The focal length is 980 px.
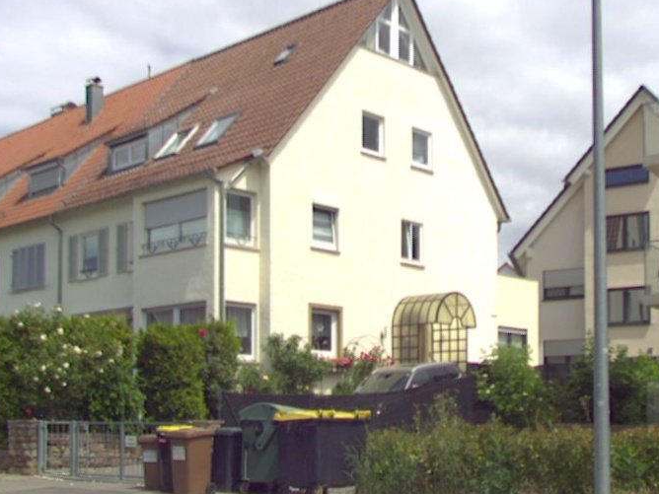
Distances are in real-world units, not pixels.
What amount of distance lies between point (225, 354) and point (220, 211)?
12.2ft

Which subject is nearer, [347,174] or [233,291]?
[233,291]

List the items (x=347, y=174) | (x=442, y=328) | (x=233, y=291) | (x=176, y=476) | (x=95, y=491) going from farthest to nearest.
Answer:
1. (x=442, y=328)
2. (x=347, y=174)
3. (x=233, y=291)
4. (x=95, y=491)
5. (x=176, y=476)

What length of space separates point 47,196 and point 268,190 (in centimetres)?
1242

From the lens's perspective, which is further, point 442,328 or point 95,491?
point 442,328

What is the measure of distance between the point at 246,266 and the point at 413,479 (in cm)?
1292

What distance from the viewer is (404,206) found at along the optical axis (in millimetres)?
30417

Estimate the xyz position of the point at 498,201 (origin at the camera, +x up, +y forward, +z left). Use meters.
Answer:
(1.46, 33.89, -5.71)

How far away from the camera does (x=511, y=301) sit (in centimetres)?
3470

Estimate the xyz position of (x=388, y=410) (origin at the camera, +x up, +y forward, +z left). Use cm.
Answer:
(-329, 2020, -121)

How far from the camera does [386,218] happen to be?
29733 mm

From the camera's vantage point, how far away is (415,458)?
556 inches

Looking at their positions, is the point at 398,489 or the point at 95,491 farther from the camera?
the point at 95,491

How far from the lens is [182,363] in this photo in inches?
882

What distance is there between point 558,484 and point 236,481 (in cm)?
556

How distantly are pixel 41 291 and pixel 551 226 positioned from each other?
19742 mm

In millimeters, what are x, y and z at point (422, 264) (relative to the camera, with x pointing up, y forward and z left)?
(-547, 30838, -2893)

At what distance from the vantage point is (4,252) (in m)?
36.2

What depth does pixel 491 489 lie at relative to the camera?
13.0 metres

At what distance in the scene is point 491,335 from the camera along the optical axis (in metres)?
33.1

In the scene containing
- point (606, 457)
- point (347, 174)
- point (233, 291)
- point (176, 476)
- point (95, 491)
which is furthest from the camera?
point (347, 174)

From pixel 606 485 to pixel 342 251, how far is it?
659 inches

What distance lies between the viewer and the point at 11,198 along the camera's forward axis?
38.5 m
